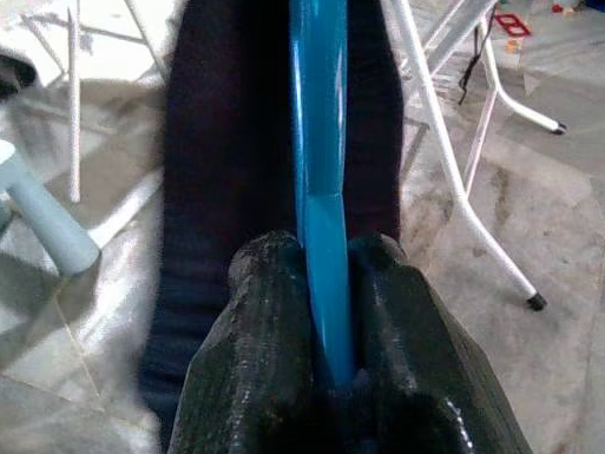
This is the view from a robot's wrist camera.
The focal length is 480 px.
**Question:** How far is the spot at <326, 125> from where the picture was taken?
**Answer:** 8.0 cm

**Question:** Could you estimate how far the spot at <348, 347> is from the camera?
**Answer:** 7.3 cm

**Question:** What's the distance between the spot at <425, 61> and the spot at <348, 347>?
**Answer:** 70.6 cm

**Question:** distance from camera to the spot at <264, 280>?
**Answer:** 7.6 cm

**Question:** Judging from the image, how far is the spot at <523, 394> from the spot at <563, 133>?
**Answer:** 72.7 cm

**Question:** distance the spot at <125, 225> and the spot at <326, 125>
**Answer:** 102.5 cm

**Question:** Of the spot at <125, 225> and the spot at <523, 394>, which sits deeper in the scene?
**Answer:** the spot at <125, 225>

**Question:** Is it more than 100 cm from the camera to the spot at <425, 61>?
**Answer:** no

